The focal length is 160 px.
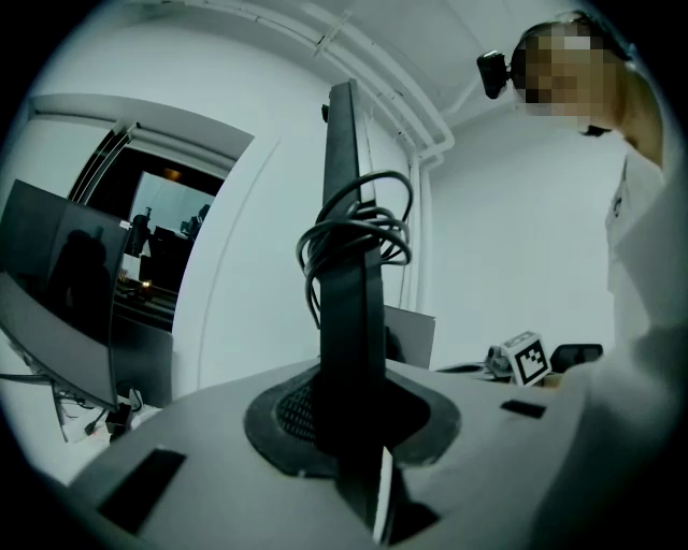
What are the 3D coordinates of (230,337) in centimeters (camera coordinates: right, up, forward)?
(-37.6, -20.9, 44.9)

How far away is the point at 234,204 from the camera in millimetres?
473

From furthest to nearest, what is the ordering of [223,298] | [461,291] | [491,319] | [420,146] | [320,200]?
[420,146] → [461,291] → [491,319] → [320,200] → [223,298]

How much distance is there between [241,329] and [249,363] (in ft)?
0.419

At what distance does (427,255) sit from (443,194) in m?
0.719

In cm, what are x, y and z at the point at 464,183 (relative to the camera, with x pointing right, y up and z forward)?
(114.6, 87.5, 120.3)

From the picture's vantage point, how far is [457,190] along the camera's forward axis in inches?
48.67

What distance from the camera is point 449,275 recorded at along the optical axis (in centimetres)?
110.6

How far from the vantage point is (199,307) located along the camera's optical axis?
1.274ft

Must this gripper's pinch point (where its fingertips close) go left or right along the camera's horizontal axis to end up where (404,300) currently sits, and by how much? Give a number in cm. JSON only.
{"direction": "right", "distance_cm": 38.4}

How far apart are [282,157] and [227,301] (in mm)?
639

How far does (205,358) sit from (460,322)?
1391 millimetres

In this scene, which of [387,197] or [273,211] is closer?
[273,211]

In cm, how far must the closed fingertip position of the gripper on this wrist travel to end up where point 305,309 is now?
54.8

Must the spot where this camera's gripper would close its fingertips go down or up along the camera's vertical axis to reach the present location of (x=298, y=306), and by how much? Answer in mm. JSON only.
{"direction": "down", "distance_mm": 71}

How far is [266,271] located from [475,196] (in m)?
1.690

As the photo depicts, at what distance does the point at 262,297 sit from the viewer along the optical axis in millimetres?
531

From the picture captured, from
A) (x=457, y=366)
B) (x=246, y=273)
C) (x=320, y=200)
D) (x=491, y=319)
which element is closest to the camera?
(x=457, y=366)

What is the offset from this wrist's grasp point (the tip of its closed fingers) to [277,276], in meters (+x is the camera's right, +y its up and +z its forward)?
(-0.254, 0.046, 0.461)

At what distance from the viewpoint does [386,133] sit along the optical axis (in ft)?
3.798

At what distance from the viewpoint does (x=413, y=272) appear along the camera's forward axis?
103.1cm

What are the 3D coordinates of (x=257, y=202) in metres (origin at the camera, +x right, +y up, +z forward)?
(-0.329, 0.274, 0.537)

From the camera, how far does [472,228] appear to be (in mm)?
1078

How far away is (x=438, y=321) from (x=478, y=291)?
0.367 m

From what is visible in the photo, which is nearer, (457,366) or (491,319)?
(457,366)

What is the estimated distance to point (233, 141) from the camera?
0.518 metres

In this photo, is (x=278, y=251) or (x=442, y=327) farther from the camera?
(x=442, y=327)
